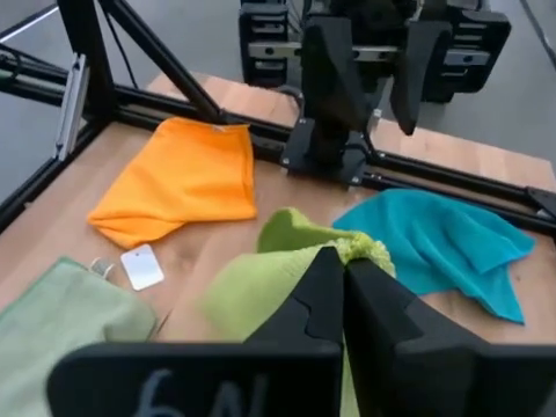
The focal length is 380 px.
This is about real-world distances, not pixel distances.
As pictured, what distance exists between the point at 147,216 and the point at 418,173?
1.346 ft

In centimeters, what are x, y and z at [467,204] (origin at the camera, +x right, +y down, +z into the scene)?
(27.7, -0.6, 53.5)

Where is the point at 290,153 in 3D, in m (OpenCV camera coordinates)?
(0.019, -0.084, 0.573)

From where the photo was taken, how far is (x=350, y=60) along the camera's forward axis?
0.233 metres

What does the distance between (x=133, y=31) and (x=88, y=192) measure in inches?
8.78

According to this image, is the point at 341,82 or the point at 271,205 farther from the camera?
the point at 271,205

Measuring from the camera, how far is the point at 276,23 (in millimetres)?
252

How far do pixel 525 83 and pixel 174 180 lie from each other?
3026mm

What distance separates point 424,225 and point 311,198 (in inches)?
6.54

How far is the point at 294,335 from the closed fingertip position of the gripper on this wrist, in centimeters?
4.8

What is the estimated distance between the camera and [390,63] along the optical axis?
0.887 ft

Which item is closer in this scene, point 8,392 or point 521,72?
point 8,392

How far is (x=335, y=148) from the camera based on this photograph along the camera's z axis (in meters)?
0.544

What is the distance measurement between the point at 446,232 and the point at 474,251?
0.046 meters

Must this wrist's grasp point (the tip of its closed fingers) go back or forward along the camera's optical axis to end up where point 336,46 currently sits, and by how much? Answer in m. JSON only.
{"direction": "forward", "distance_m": 0.127}

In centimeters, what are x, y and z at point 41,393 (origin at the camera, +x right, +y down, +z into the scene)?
(-2.3, 1.8, 3.7)

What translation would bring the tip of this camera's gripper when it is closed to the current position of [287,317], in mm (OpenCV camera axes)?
(-14, 1, -40)

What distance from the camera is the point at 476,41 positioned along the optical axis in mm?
254

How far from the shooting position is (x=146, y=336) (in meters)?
0.395

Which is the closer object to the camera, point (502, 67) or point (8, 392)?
point (8, 392)

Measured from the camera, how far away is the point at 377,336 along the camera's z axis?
0.061m

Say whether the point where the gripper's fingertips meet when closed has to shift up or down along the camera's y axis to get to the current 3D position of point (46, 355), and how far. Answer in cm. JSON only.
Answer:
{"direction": "down", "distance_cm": 12.5}

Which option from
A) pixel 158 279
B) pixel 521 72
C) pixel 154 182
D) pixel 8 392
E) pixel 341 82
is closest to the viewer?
pixel 341 82

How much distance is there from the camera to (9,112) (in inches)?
74.58

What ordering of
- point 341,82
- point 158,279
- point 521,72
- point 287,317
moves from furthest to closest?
point 521,72, point 158,279, point 341,82, point 287,317

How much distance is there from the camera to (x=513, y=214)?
54.3 cm

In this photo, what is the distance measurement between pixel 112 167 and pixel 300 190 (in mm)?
277
